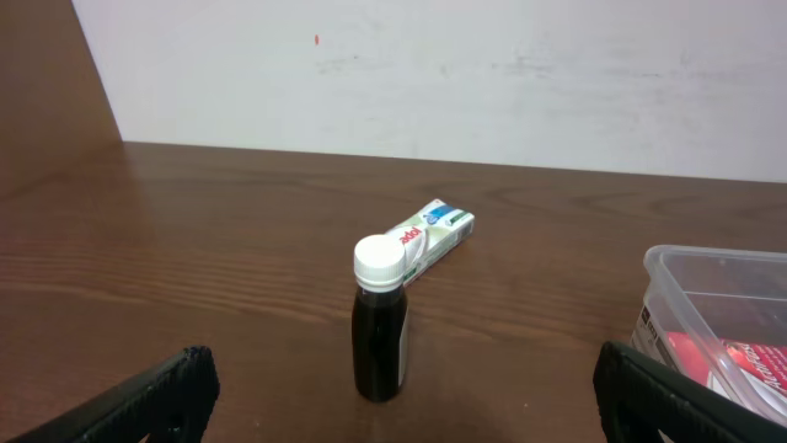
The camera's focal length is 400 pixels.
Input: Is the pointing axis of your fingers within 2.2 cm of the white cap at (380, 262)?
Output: no
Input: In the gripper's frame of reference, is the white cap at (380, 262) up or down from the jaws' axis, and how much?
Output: 4.8 cm down
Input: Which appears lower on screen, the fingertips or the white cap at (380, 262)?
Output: the fingertips
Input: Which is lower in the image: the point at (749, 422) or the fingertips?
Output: the point at (749, 422)
